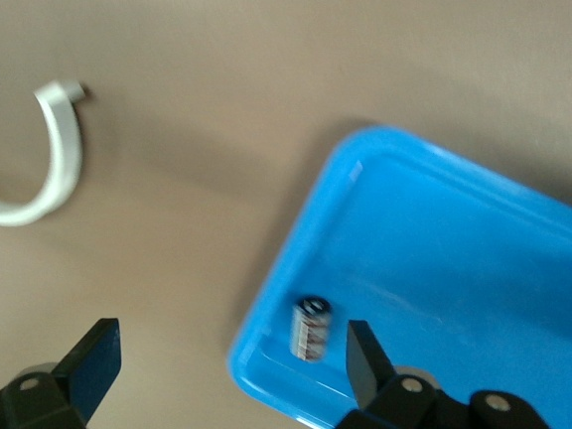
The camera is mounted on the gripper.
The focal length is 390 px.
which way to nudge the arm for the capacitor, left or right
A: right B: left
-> A
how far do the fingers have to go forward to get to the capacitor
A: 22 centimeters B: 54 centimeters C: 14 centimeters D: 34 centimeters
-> C
